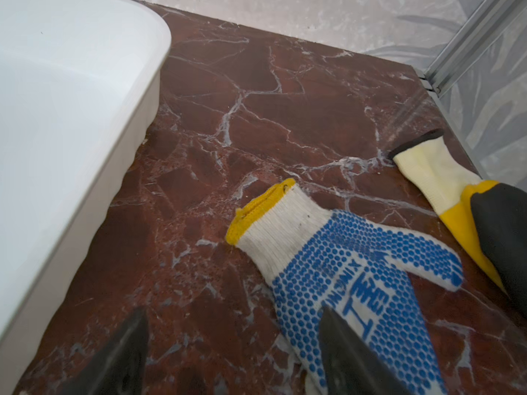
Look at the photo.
Say how the jaws should travel, in their own frame, to arrive at the box near (0, 124). (Unit: mm)
left: 179 millimetres, up: 35 millimetres, forward: 123 millimetres
The blue-dotted glove near (346, 270) is how far from the camera, in mm?
168 millimetres
How far must I translate sideways so my jaws align with the blue-dotted glove near (346, 270), in mm?
right: 76 millimetres
